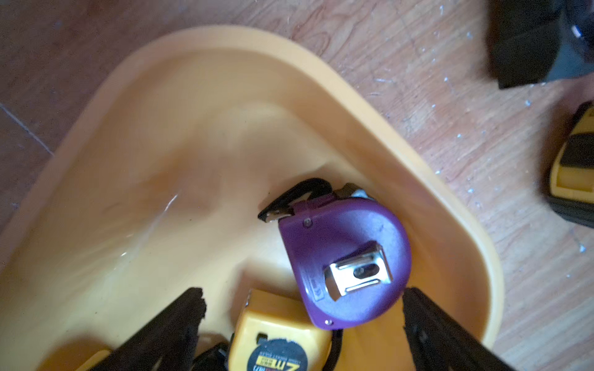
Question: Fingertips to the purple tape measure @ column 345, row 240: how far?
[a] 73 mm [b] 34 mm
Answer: b

